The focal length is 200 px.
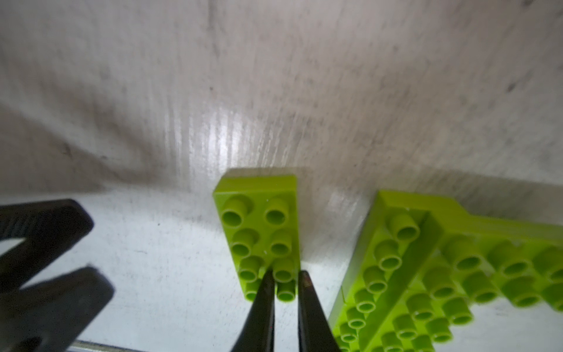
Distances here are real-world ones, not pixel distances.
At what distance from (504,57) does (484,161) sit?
35 mm

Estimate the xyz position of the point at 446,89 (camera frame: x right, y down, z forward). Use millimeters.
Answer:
(53, -26, 65)

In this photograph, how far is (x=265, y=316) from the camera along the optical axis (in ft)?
0.234

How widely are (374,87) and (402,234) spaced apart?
5.1cm

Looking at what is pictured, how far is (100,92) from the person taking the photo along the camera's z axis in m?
0.067

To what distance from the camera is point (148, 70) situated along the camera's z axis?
6.3 cm

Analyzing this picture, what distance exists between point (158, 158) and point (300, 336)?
8.7cm

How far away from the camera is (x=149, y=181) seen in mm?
83

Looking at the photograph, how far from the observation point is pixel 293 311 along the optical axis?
0.127 metres

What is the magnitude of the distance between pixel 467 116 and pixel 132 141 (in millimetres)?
123

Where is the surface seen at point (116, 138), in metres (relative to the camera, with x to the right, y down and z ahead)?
(-0.064, -0.012, 0.074)

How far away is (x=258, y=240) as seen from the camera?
0.281 ft

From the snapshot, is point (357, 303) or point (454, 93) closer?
point (454, 93)

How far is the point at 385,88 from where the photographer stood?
0.215ft

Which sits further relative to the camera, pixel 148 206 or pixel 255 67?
pixel 148 206

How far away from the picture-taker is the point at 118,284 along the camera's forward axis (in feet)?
0.382

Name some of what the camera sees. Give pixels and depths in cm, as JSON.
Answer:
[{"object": "lime-green oblong brick", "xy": [258, 219], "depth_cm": 8.0}]

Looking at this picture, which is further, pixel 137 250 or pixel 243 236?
pixel 137 250
